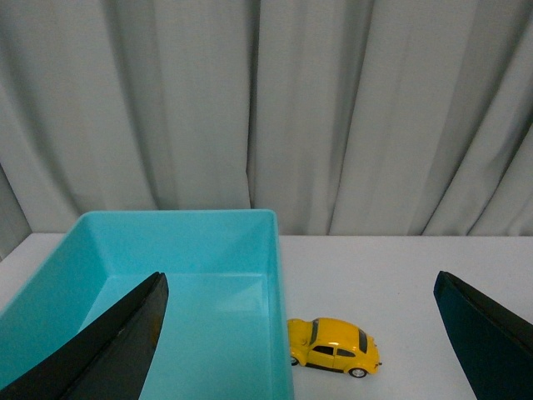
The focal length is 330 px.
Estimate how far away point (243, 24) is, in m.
0.363
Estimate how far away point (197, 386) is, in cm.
32.5
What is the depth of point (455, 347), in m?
0.092
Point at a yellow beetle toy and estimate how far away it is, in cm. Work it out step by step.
Pixel: (333, 347)
Endpoints: (329, 369), (339, 320)
Size in the image = √((339 - 329)² + (369 - 320)²) = 50 px
Actual size ≈ 4.9 cm
Depth = focal length · actual size / size in the image = 330 · 4.9 / 50 = 32.3 cm
